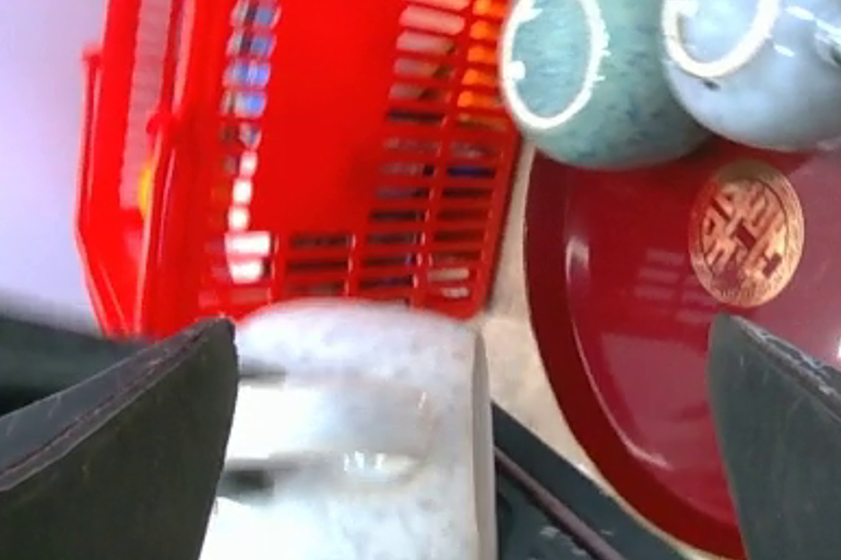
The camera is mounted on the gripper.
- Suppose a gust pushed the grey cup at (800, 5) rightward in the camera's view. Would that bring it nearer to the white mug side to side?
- No
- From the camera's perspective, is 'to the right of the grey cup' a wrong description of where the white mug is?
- Yes
